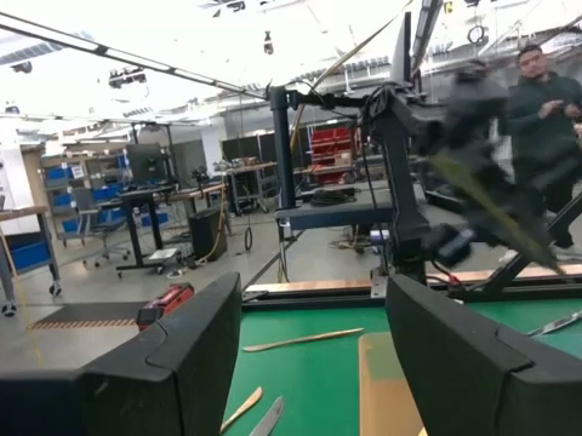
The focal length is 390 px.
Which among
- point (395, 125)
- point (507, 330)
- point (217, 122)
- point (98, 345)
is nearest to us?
point (507, 330)

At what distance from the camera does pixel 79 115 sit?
486.2 cm

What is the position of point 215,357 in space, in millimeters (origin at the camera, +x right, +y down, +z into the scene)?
(-15, 28, 77)

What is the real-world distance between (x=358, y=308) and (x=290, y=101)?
0.698 m

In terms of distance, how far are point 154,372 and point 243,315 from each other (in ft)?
2.644

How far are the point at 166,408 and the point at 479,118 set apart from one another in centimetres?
48.7

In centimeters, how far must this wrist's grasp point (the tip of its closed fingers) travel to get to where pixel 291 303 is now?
75.6

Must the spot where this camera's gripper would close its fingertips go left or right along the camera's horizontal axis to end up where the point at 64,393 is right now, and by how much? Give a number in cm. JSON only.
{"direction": "left", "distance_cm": 2.7}

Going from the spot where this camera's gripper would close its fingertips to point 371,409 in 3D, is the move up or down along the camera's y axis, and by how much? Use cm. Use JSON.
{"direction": "down", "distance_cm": 20.6}

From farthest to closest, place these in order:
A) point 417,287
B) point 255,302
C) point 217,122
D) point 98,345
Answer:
point 217,122
point 98,345
point 255,302
point 417,287

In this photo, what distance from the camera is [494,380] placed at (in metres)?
0.062

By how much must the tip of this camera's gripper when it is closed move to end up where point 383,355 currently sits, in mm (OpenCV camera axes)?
(119, 167, 424)

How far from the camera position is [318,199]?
4.504ft

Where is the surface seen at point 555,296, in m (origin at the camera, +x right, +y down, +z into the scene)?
(0.480, 0.142, 0.719)

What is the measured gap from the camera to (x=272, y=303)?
2.827ft

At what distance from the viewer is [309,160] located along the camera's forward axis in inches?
180.51

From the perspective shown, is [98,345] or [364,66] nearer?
[98,345]

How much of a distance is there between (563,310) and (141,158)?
186.64 inches

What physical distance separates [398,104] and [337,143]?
3.916m

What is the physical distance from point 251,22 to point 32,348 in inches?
161.28

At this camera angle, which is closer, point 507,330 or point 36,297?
point 507,330

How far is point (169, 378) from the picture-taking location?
0.182 ft

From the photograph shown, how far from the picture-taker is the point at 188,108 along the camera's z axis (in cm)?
517.1

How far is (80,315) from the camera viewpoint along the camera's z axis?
3287mm

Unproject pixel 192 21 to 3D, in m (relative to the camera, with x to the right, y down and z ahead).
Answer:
(-1.123, -2.234, 4.413)

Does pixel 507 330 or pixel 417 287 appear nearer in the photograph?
pixel 507 330

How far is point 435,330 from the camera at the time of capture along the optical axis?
3.11 inches
